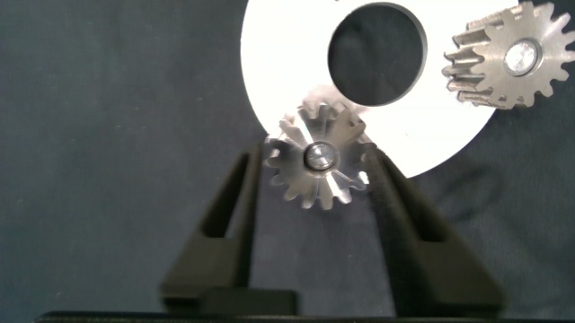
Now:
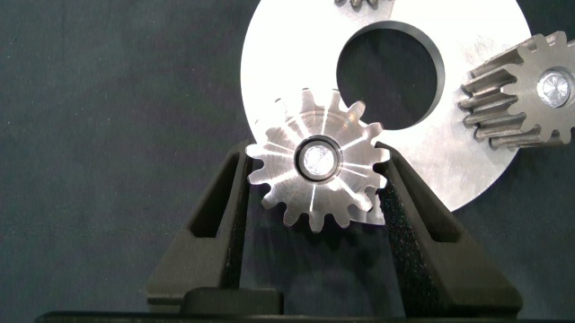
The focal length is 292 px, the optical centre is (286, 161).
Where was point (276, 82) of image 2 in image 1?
[272, 77]
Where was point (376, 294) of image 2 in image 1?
[375, 235]
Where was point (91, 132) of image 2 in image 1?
[132, 139]
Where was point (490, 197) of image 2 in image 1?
[472, 150]
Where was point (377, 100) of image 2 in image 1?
[362, 80]
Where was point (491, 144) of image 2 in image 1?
[472, 105]
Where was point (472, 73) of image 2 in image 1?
[453, 39]
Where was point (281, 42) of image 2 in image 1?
[272, 39]
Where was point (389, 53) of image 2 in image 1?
[373, 30]
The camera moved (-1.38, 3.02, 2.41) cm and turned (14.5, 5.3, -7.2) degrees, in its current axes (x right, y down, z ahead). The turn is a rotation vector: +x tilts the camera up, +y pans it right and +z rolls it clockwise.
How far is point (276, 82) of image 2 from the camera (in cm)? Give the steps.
Same point in image 1: (272, 77)
Lens distortion: small
Without the rotation = (272, 77) rotated by (-14.5, -5.3, 7.2) degrees = (252, 150)
Disparity in y = 150 - 82 = 68 px
Pixels from centre = 150 - 161 = -11 px
Depth = (focal length * move down - pixels from centre * move ahead) / disparity = (292 * 3.02 - (-11) * 2.41) / 68 = (881.84 - (-26.51)) / 68 = 908.35 / 68 = 13.4 cm
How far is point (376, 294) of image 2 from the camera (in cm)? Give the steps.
Same point in image 1: (375, 235)
Lens distortion: small
Without the rotation = (375, 235) rotated by (-14.5, -5.3, 7.2) degrees = (338, 328)
Disparity in x = 338 - 376 = -38 px
Pixels from centre = 338 - 286 = 52 px
Depth = (focal length * move right - pixels from centre * move ahead) / disparity = (292 * (-1.38) - 52 * 2.41) / (-38) = (-402.96 - 125.32) / (-38) = -528.28 / (-38) = 13.9 cm
